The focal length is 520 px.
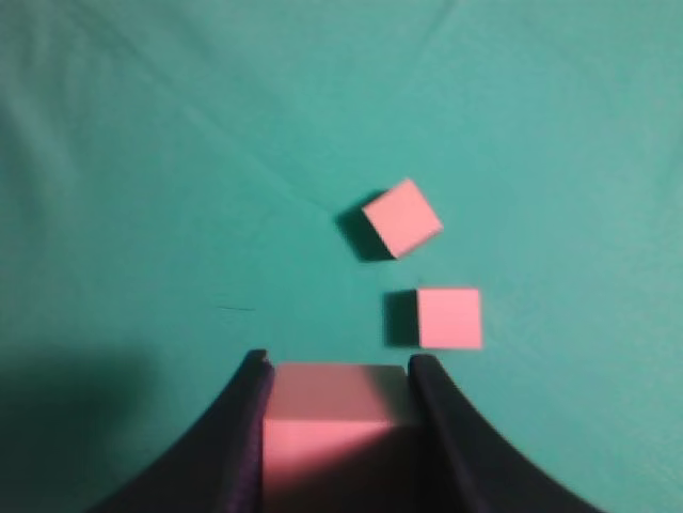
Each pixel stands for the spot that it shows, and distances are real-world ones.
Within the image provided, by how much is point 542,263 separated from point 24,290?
317mm

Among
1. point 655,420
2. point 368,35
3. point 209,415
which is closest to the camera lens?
point 209,415

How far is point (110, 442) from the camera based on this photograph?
31.8 cm

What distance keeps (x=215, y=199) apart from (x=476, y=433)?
264 mm

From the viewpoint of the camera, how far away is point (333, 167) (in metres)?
0.315

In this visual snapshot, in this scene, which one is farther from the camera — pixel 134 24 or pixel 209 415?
pixel 134 24

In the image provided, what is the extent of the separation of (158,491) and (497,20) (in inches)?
12.22

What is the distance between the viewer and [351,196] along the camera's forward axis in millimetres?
311

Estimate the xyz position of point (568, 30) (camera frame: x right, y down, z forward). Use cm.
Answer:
(12.9, -11.9, 30.5)

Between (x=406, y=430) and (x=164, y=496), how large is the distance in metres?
0.043

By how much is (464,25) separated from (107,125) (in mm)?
231

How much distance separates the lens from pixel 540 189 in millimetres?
296

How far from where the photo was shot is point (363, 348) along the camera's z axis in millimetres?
302

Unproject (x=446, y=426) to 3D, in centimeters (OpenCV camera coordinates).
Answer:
(1.7, 3.1, 8.7)

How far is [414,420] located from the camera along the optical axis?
3.77 inches

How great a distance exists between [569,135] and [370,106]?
11.4 cm

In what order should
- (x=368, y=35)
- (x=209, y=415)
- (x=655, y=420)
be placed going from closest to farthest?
(x=209, y=415), (x=655, y=420), (x=368, y=35)

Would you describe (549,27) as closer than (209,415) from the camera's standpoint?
No

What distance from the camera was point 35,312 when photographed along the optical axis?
1.091 feet

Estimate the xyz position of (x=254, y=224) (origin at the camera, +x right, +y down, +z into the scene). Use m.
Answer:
(-0.054, -0.007, 0.318)

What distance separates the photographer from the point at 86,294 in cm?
32.9

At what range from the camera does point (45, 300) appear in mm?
332

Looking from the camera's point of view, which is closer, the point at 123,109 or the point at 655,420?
the point at 655,420
